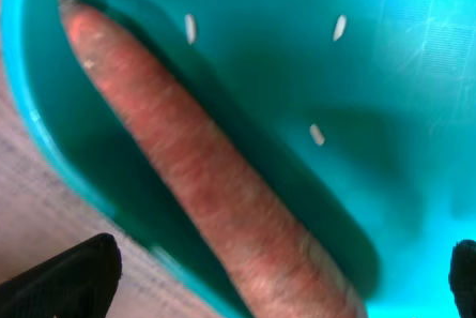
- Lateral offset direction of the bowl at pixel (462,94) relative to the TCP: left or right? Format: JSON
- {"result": "right"}
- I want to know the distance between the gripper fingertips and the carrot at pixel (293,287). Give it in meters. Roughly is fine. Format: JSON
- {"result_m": 0.01}
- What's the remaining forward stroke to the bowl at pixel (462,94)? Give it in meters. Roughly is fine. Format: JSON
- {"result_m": 0.02}
